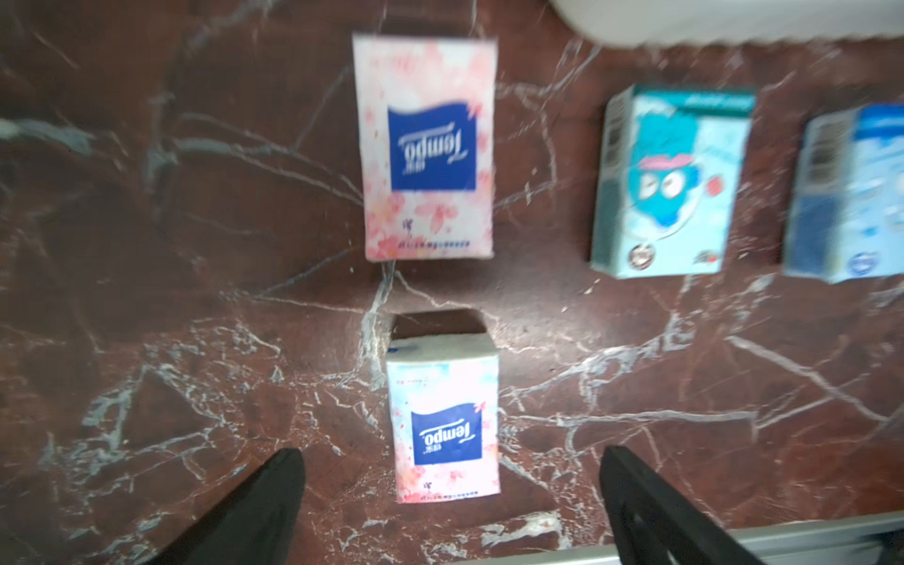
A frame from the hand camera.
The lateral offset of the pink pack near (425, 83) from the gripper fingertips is 0.9 cm to the left.
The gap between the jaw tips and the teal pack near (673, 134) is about 14.2 cm.
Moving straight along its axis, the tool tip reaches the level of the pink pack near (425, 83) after 6.8 cm.
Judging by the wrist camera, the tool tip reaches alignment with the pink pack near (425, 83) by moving up.
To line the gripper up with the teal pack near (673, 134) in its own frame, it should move 8.9 cm to the right and 8.0 cm up.
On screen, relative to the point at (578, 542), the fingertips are higher.
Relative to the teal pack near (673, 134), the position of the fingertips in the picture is lower.
